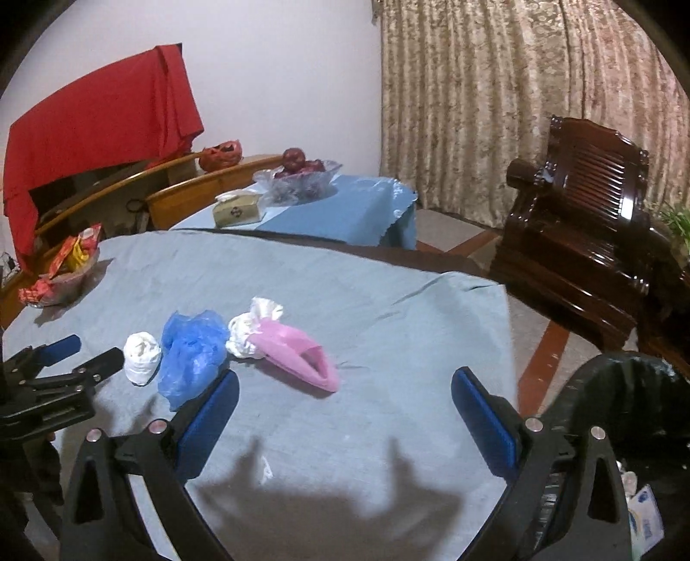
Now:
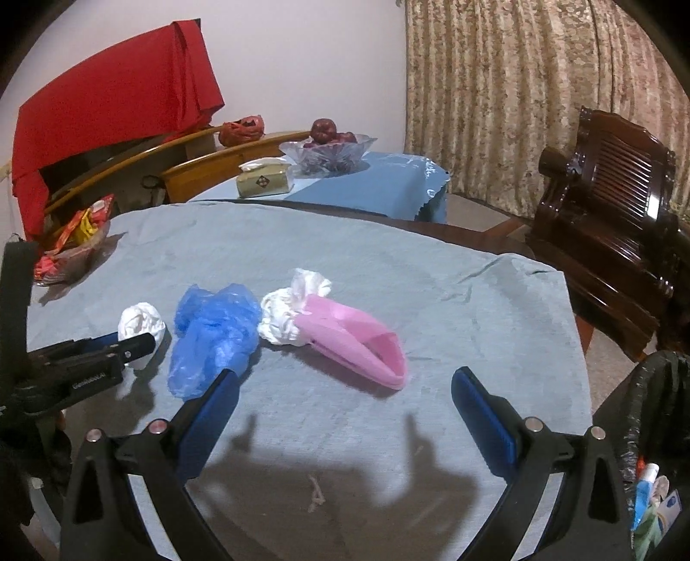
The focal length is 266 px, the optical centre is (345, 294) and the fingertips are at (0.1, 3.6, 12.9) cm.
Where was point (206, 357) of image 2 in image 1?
[185, 366]
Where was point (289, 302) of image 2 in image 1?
[249, 324]
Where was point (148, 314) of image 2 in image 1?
[148, 342]
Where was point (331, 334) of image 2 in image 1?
[277, 348]
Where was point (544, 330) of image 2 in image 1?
[473, 340]
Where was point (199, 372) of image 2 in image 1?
[180, 378]
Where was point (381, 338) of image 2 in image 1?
[313, 350]
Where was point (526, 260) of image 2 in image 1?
[466, 277]
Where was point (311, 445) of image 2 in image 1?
[263, 433]
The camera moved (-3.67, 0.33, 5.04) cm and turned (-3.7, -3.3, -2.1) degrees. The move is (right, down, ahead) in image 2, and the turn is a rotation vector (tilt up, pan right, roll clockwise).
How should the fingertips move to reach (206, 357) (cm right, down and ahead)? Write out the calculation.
Same point in image 1: (185, 366)
Lens distortion: too large to triangulate
Estimated depth ≈ 15.7 cm
Right of the camera ≈ -9.3 cm
Down from the camera ≈ 4.2 cm
Offset = (right, down, depth) - fingertips = (-9.3, 4.2, 15.7) - (0.1, 3.6, 12.9) = (-9.4, 0.6, 2.8) cm
Would closing now pinch that exact spot? no
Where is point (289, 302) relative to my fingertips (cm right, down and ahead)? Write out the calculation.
Same point in image 1: (249, 324)
Lens distortion: too large to triangulate
Estimated depth ≈ 20.2 cm
Right of the camera = (x - centre x) × depth / focal length = (289 - 345) × 20.2 / 266 = -4.3 cm
Down from the camera = (y - centre y) × depth / focal length = (302 - 294) × 20.2 / 266 = 0.6 cm
Offset = (right, down, depth) - fingertips = (-4.3, 0.6, 20.2) - (0.1, 3.6, 12.9) = (-4.4, -3.0, 7.3) cm
Would closing now pinch that exact spot? no
